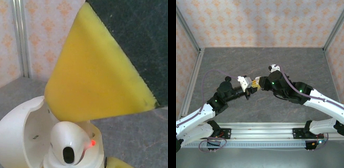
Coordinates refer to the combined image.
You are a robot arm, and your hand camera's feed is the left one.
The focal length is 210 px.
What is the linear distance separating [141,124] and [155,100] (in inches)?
22.54

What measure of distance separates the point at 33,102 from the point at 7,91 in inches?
29.06

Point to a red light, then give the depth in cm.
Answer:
(93, 143), 7.3 cm

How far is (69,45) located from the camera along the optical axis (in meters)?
0.06

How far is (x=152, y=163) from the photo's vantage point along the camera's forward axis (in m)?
0.47

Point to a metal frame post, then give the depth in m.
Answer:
(19, 23), 0.826 m

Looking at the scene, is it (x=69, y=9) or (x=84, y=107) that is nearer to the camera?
(x=84, y=107)

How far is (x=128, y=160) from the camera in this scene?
1.546ft

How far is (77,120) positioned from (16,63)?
86.5 centimetres

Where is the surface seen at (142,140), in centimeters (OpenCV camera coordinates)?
(15.2, 14.7, 53.6)

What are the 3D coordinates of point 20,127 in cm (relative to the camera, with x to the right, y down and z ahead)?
(-2.0, 1.4, 6.3)

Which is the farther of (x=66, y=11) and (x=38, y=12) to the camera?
(x=38, y=12)

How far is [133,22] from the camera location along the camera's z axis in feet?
0.18

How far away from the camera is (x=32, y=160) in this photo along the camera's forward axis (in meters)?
0.07

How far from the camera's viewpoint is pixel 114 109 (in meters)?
0.06

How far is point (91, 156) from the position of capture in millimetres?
66

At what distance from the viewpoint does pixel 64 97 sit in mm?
72

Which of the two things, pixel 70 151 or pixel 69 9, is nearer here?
pixel 70 151
